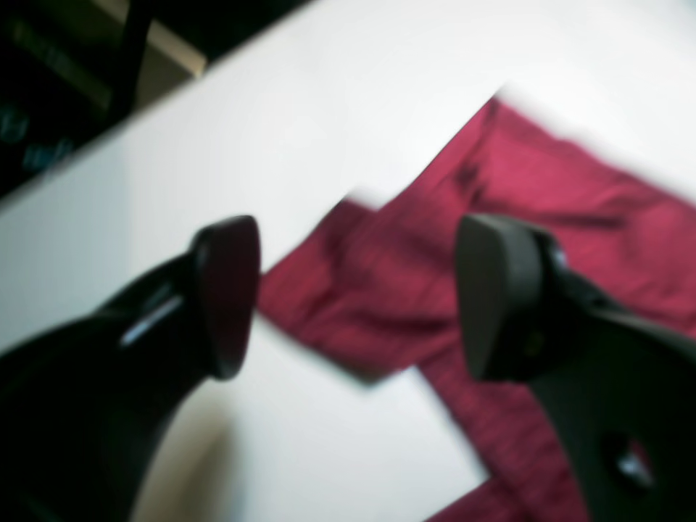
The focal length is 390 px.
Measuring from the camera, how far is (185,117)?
25.6 centimetres

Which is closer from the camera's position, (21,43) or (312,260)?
(312,260)

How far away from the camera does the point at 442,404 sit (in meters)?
0.21

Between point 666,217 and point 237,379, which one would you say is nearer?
point 237,379

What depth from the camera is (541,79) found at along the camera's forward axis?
345 millimetres

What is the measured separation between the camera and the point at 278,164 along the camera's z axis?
25.4 centimetres

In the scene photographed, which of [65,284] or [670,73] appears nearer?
[65,284]

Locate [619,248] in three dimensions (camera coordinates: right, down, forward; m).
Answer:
(0.197, -0.009, 0.277)

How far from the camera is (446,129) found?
0.972 ft

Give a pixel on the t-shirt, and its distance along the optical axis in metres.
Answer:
(580, 218), 0.282 metres

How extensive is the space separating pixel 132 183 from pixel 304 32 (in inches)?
7.11

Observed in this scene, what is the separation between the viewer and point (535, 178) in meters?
0.29

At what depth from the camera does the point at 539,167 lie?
297 millimetres

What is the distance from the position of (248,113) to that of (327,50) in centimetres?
9.2

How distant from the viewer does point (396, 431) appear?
0.656ft

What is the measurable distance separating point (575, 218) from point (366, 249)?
16.2cm

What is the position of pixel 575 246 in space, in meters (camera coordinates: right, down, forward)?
(0.160, -0.010, 0.270)

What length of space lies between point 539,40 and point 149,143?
35.8cm
